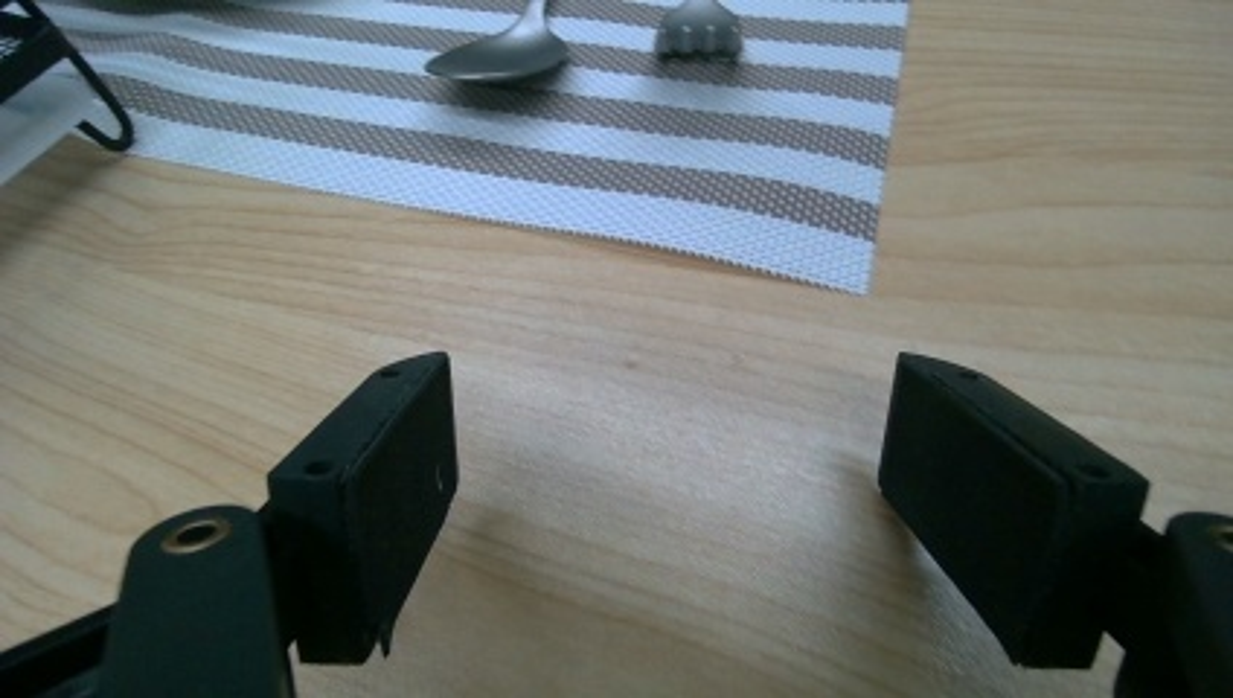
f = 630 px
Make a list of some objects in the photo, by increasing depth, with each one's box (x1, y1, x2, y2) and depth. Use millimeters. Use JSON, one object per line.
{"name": "striped placemat", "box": [44, 0, 907, 294], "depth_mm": 150}
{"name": "metal spoon", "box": [425, 0, 567, 81], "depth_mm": 174}

